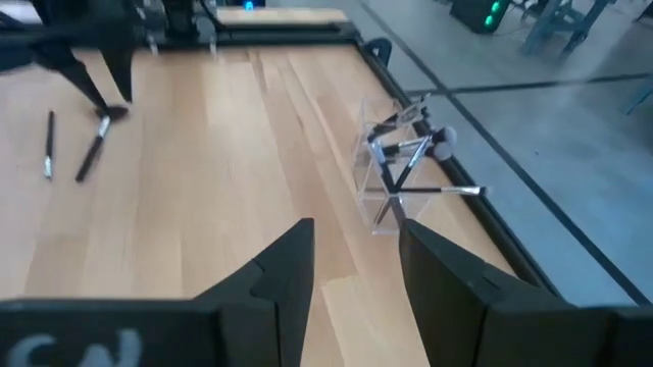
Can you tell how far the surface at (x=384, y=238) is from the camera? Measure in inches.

The surface at (x=384, y=238) has a depth from the camera of 15.8 inches.

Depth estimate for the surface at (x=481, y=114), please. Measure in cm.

Measured from the camera, the surface at (x=481, y=114) is 215.6 centimetres away.

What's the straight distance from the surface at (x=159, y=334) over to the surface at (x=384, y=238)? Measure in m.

As the crow flies, the surface at (x=159, y=334) to the surface at (x=384, y=238) is 0.382 metres.

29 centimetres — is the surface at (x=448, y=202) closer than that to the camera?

No.

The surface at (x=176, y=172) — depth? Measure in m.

The z-distance from the camera to the surface at (x=176, y=172) is 0.427 metres.

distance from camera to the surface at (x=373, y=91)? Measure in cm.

The camera sees the surface at (x=373, y=91) at a depth of 62.7 centimetres.

